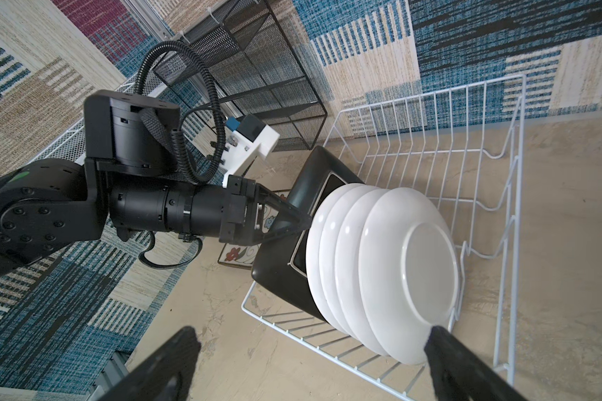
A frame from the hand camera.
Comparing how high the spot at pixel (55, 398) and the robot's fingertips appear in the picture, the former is lower.
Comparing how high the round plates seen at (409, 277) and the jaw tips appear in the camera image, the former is higher.
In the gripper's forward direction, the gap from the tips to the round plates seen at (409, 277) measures 13.3 centimetres.
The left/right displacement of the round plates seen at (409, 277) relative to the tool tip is 10.6 centimetres right.
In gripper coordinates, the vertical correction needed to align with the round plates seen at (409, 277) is 8.9 centimetres down.
